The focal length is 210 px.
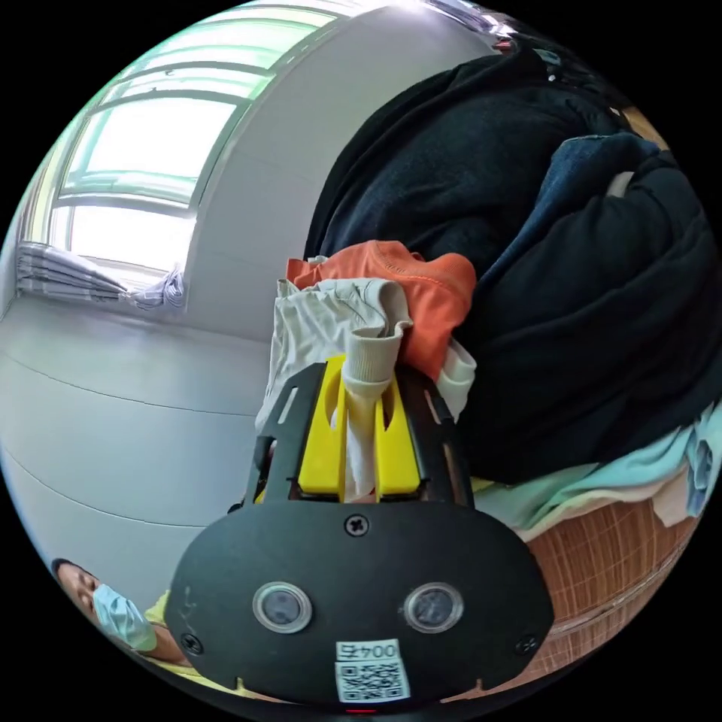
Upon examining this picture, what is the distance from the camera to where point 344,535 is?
43 millimetres

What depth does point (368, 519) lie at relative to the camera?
0.047 m
